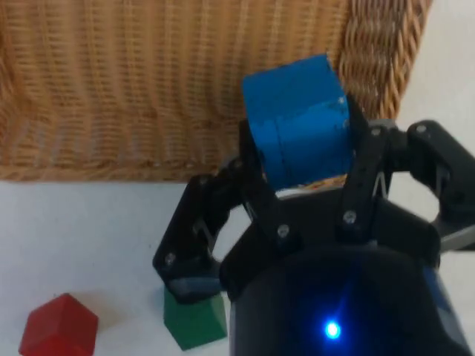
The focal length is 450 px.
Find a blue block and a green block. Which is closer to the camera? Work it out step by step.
Blue block: pixel (304, 133), depth ≈ 19.1 cm
Green block: pixel (195, 325), depth ≈ 43.7 cm
Depths: 19.1 < 43.7
Closer to the camera: blue block
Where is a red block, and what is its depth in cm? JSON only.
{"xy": [61, 328], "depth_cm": 42.6}
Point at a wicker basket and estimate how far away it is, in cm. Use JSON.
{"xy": [121, 89], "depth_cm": 33.4}
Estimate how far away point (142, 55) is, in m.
0.322
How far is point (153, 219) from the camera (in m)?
0.420
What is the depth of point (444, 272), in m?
0.516
